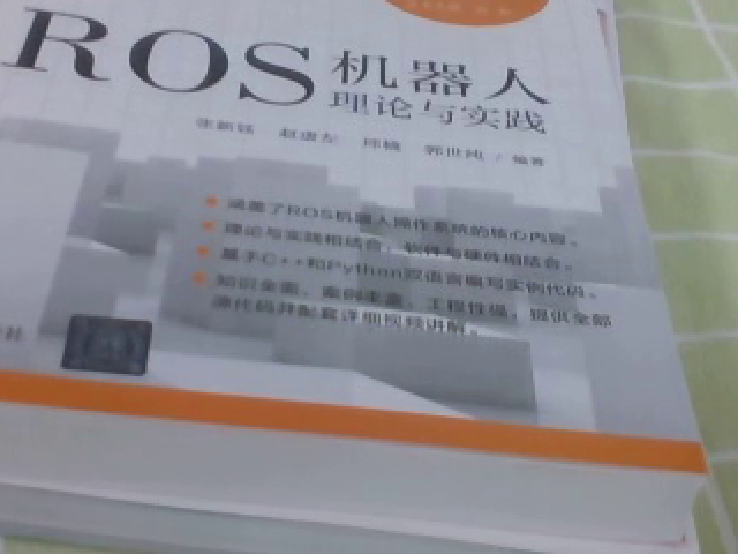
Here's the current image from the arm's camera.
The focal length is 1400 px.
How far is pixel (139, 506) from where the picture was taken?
around 248 millimetres
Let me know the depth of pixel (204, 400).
around 244 millimetres
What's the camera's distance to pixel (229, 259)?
around 273 millimetres
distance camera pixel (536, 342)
around 260 millimetres
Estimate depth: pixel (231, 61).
around 331 millimetres
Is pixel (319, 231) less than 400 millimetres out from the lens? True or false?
true
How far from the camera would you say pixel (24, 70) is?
around 320 millimetres
